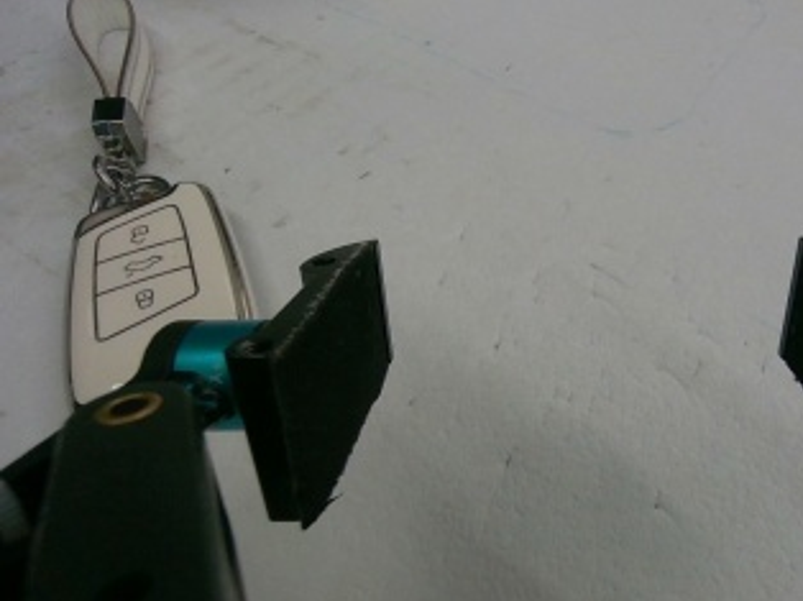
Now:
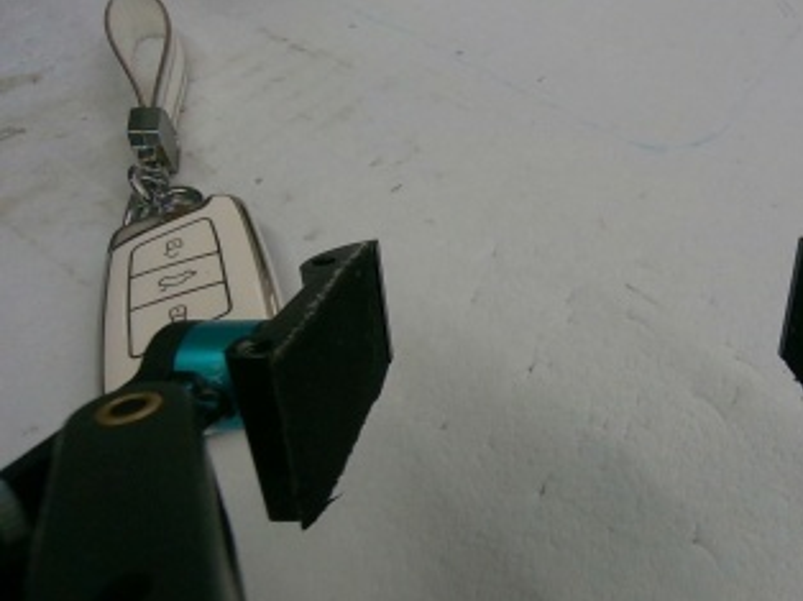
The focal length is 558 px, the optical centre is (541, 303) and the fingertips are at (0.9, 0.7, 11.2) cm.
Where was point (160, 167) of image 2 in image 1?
[126, 156]
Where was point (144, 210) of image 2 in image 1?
[111, 200]
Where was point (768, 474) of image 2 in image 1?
[728, 441]
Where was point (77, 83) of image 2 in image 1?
[41, 76]
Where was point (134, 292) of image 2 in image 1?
[100, 278]
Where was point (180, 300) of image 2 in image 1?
[146, 284]
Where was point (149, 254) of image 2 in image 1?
[115, 241]
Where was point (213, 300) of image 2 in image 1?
[179, 284]
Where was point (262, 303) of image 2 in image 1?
[229, 287]
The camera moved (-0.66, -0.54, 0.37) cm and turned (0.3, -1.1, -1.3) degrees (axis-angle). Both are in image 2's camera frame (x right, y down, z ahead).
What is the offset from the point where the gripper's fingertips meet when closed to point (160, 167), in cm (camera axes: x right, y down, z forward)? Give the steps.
Same point in image 1: (126, 156)
Lens distortion: small
Without the rotation = (126, 156) rotated by (-0.3, 1.1, 1.3) degrees = (146, 152)
Shift in y = 152 - 167 = -15 px
Pixels from centre = 152 - 303 = -151 px
Depth = (focal length * move down - pixels from centre * move ahead) / shift = (558 * (-0.54) - (-151) * 0.37) / (-15) = (-301.32 - (-55.87)) / (-15) = -245.45 / (-15) = 16.4 cm
Right of the camera: about -11.4 cm
Down from the camera: about -4.0 cm
Offset = (right, down, depth) - fingertips = (-11.4, -4.0, 16.4) - (0.9, 0.7, 11.2) = (-12.3, -4.7, 5.2) cm
Between the fingers? no
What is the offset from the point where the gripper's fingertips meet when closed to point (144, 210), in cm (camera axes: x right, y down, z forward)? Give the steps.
Same point in image 1: (111, 200)
Lens distortion: small, but the point shifts too little to triangulate reliably
Depth by eye: about 15.8 cm
Right of the camera: about -11.4 cm
Down from the camera: about -2.7 cm
Offset = (right, down, depth) - fingertips = (-11.4, -2.7, 15.8) - (0.9, 0.7, 11.2) = (-12.3, -3.4, 4.6) cm
Between the fingers? no
